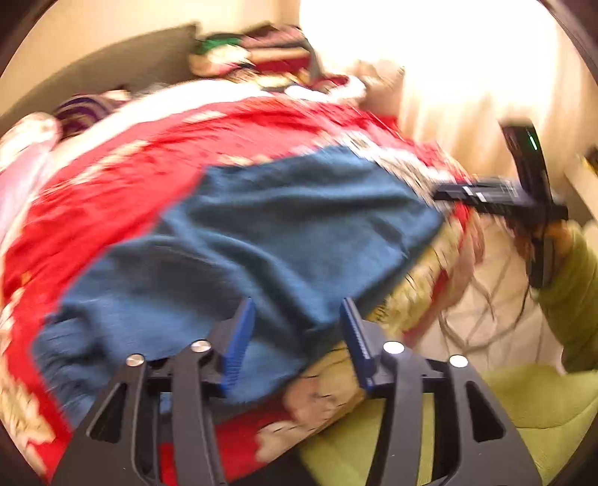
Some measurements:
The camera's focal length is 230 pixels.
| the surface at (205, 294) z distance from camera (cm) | 16.6 |
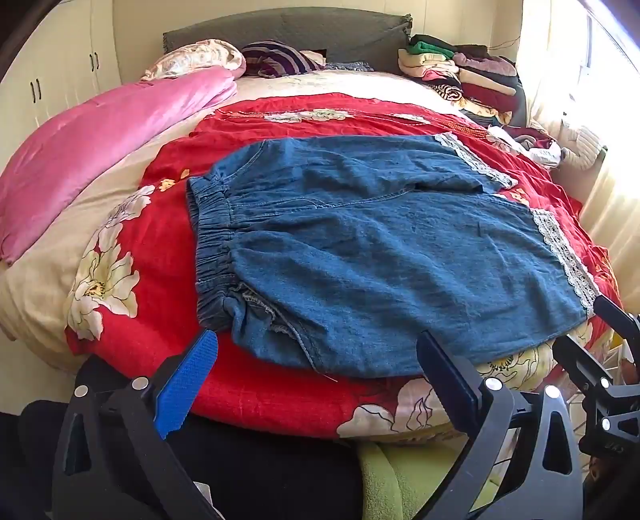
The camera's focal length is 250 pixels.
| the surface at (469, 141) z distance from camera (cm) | 42.7 |
